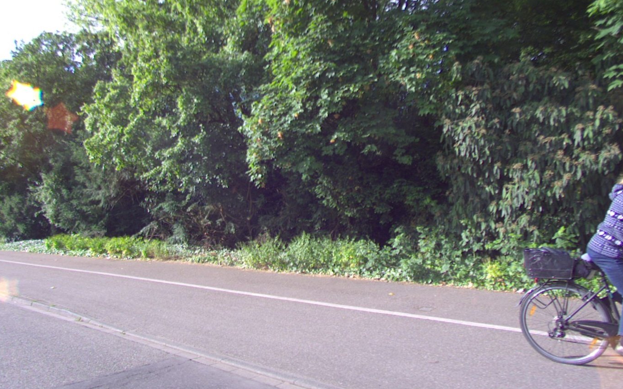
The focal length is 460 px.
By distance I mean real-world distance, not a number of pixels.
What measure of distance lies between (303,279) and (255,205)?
4378 millimetres

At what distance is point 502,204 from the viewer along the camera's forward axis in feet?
27.2

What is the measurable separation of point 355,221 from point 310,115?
2.99 meters

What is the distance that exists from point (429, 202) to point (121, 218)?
14.7 meters

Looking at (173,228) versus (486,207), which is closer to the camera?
(486,207)

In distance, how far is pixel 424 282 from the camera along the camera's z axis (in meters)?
7.97

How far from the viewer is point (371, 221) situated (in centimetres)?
1055

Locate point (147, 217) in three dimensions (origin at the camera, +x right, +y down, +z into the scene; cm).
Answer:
(-668, 92, 1809)

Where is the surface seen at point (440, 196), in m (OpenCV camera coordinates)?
(2.63, 0.03, 9.67)

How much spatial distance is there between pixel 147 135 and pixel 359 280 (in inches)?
342

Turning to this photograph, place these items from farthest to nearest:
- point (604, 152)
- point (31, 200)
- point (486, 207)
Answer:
point (31, 200) → point (486, 207) → point (604, 152)

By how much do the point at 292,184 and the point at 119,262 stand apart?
6.35 meters

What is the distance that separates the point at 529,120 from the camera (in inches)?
308

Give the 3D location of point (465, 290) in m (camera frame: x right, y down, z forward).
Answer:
(2.44, 1.49, 7.54)

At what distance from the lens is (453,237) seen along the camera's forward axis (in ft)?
29.6

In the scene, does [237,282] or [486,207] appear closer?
[486,207]

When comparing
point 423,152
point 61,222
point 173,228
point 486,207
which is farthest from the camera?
point 61,222

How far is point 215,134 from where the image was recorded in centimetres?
1262

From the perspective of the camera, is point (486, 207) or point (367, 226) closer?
point (486, 207)

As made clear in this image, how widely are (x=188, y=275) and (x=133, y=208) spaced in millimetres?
9815

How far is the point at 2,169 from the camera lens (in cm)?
2194

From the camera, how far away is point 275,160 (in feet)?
29.8

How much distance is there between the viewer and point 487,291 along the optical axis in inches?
287
